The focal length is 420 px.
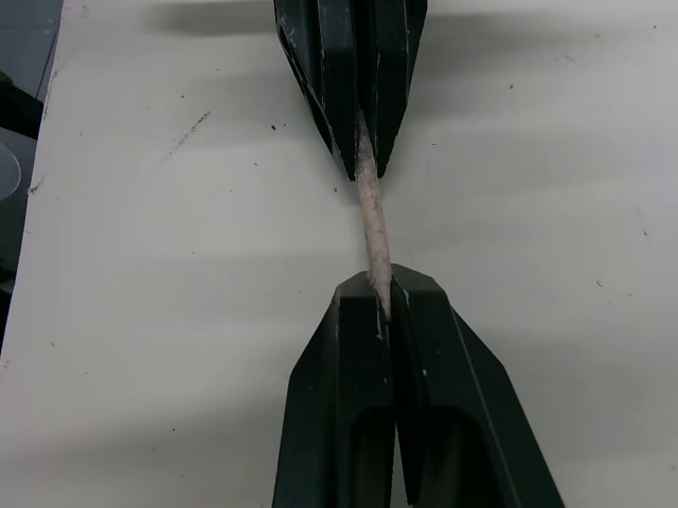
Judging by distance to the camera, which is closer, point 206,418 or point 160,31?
point 206,418

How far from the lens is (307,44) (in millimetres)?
87

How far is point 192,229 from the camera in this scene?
0.354 ft

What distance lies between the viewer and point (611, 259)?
111 mm

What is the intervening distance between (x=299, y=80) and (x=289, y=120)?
16 millimetres

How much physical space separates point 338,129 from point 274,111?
0.131 ft

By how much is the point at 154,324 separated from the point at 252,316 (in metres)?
0.023

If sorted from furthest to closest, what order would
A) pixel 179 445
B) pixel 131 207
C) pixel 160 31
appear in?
pixel 160 31 > pixel 131 207 > pixel 179 445

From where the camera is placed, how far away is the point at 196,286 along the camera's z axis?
102mm

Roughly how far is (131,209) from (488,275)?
0.311 feet

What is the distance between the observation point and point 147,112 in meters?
0.123

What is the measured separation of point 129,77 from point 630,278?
157mm

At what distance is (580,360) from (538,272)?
2.3cm

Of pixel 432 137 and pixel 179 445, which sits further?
pixel 432 137

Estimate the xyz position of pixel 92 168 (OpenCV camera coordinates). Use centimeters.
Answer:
(-6.8, -2.3, 11.4)

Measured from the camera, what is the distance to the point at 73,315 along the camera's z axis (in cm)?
9.8

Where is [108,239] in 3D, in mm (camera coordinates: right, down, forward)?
(-59, -3, 106)

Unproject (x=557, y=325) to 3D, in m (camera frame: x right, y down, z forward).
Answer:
(0.054, 0.018, 0.102)

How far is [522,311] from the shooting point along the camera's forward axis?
102 mm

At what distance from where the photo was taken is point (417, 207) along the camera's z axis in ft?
0.365

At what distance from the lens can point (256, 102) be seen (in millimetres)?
126

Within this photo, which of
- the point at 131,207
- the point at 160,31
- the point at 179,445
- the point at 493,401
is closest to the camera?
the point at 493,401
